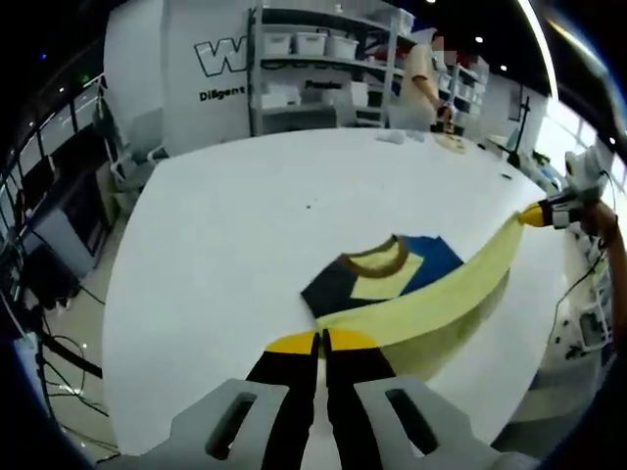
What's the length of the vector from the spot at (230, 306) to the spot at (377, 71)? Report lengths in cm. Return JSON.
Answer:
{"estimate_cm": 325.3}
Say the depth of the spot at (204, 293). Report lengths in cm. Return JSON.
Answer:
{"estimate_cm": 28.5}
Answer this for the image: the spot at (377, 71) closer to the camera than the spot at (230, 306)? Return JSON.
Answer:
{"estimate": false}
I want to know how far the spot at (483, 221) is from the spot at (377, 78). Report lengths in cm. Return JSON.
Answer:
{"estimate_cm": 289.0}
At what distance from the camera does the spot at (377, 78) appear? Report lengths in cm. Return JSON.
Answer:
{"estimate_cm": 229.2}
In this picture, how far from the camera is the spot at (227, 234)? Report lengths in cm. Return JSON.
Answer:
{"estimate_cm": 38.2}
